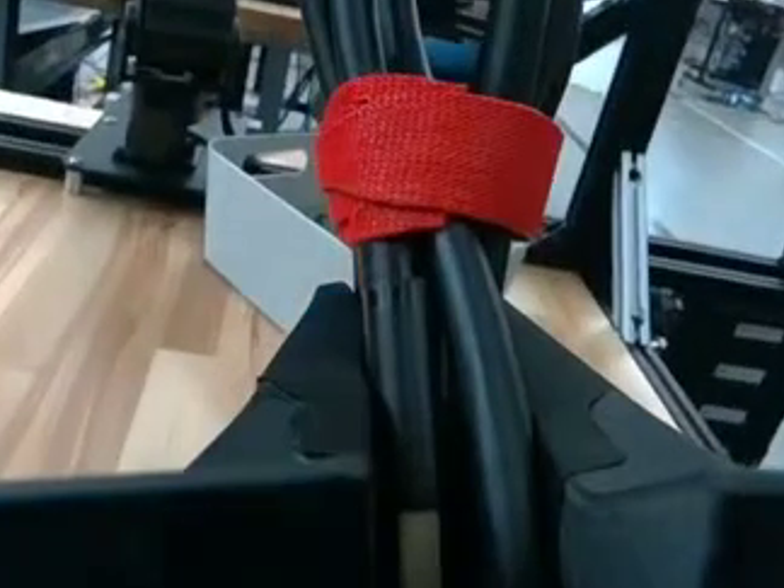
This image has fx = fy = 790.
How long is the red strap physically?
Based on the photo, the length of the red strap is estimated at 0.027m.
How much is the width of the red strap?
The span of the red strap from edge to edge is 0.016m.
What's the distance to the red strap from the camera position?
In this image, the depth of the red strap is roughly 0.086m.
